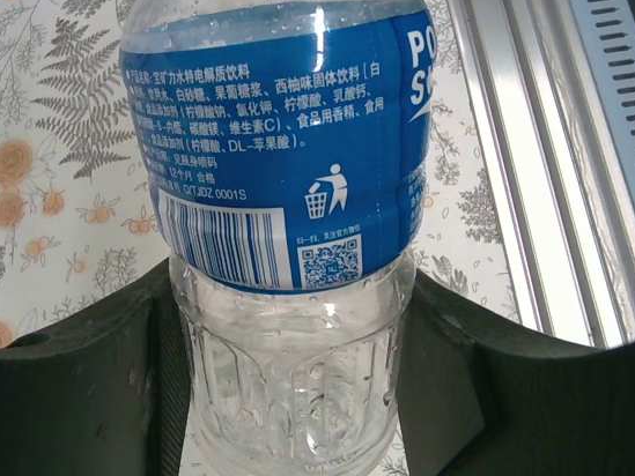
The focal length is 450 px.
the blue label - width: 5 centimetres
